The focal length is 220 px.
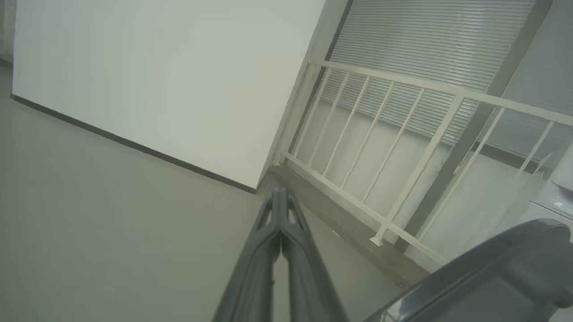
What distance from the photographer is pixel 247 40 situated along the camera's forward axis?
1160 mm

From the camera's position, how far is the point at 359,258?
109.1 cm

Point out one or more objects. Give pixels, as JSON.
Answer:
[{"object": "pale railing", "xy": [403, 134]}]

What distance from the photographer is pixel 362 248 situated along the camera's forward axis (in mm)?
1137

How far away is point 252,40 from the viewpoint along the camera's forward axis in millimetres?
1160
